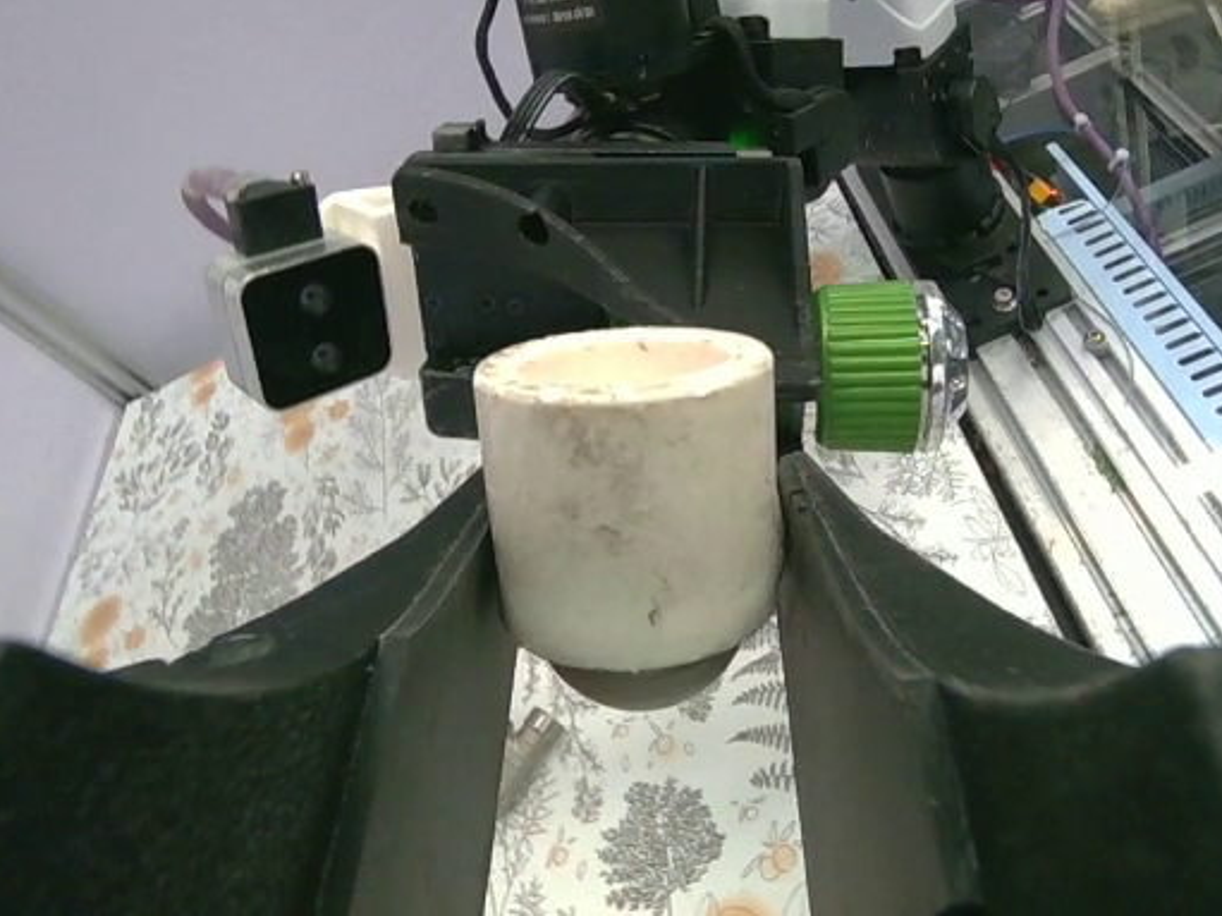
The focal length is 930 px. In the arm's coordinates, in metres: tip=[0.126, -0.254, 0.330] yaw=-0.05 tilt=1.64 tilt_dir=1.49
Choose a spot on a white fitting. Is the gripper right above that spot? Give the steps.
White fitting: at (627, 438)
Going straight down, the gripper lands at: (648, 470)
Offset right in the image ≈ 0.014 m, ignoring height (the point only appears left of the landing spot because of the viewpoint)
Offset up in the image ≈ -0.022 m, ignoring height (the point only appears above the landing spot because of the viewpoint)
Image right, in the arm's axes = (cos(yaw), sin(yaw)) = (cos(-0.05), sin(-0.05)) = (0.999, -0.050)
Image up, in the arm's axes = (-sin(yaw), cos(yaw)) = (0.050, 0.999)
Move = offset right * image right + offset up * image up = 0.014 * (0.999, -0.050) + (-0.022) * (0.050, 0.999) = (0.013, -0.023) m
New position = tip + move = (0.126, -0.254) + (0.013, -0.023) = (0.139, -0.277) m
Length of the move = sqrt(0.013^2 + (-0.023)^2) = 0.026 m
Lined up (within 0.02 m)? 0.026 >= 0.02, so no
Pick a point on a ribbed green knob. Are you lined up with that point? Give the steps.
Ribbed green knob: at (871, 407)
Going straight down, the gripper lands at: (648, 470)
Offset right in the image ≈ 0.030 m
Offset up in the image ≈ 0.035 m
Image right, in the arm's axes = (cos(yaw), sin(yaw)) = (cos(-0.05), sin(-0.05)) = (0.999, -0.050)
Image up, in the arm's axes = (-sin(yaw), cos(yaw)) = (0.050, 0.999)
Move = offset right * image right + offset up * image up = 0.030 * (0.999, -0.050) + 0.035 * (0.050, 0.999) = (0.032, 0.033) m
New position = tip + move = (0.126, -0.254) + (0.032, 0.033) = (0.158, -0.221) m
Length of the move = sqrt(0.032^2 + 0.033^2) = 0.046 m
Lined up (within 0.02 m)? 0.046 >= 0.02, so no
